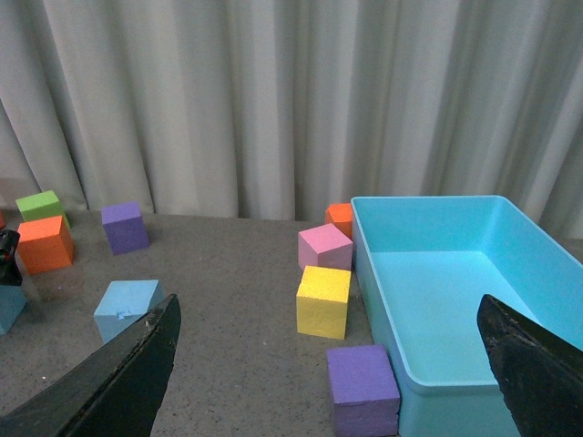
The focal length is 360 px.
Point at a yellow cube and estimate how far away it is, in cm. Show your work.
Pixel: (322, 291)
Endpoints: (318, 335), (325, 268)
Size in the image = √((325 − 318)² + (335 − 268)²) = 67 px
Actual size ≈ 8.2 cm
Distance from the camera = focal length × actual size / size in the image = 360 × 8.2 / 67 = 44.1 cm
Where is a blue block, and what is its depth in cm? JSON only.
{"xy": [128, 299], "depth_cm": 41.7}
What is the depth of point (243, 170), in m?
0.69
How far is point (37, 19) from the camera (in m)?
0.57
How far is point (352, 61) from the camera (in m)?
0.55
